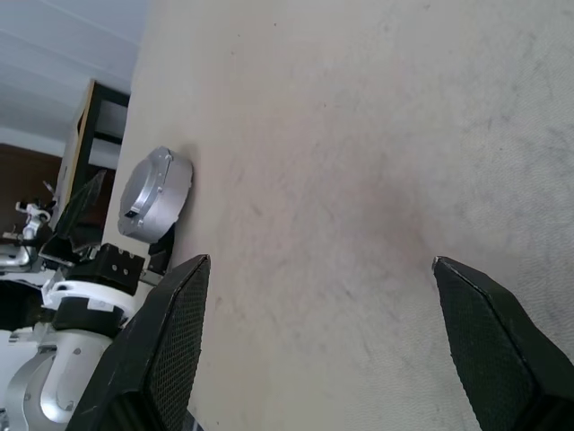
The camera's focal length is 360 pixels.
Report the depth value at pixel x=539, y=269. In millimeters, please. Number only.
99
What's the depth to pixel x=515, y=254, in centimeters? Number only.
10.4
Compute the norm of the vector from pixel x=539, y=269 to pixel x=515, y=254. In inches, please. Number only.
0.3
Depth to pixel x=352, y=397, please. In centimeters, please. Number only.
14.0
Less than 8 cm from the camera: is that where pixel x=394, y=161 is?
No.
